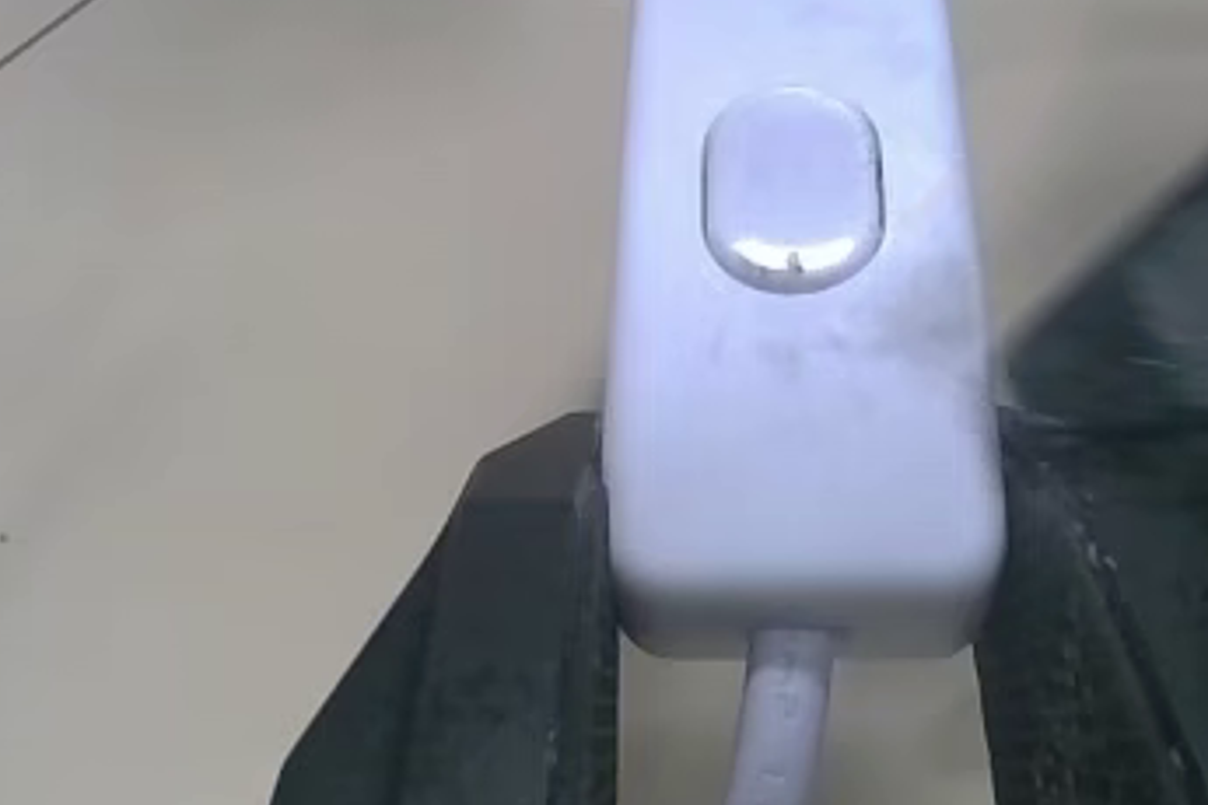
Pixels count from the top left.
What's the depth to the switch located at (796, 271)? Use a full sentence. The depth of the switch located at (796, 271) is 0.089 meters.
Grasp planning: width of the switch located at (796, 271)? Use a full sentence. Width-wise, the switch located at (796, 271) comes in at 0.012 meters.
